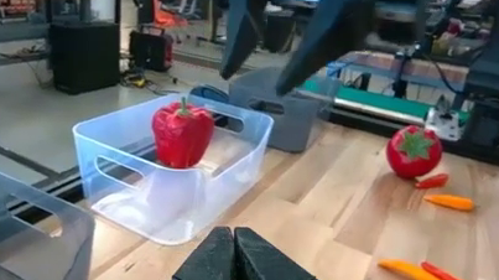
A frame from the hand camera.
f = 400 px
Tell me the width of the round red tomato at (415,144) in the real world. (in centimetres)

Just about 6.6 centimetres.

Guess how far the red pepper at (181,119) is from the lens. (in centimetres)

It's 46.2 centimetres away.

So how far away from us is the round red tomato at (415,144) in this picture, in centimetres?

Somewhere near 51.1 centimetres.

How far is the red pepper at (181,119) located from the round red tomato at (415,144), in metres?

About 0.302 metres apart.

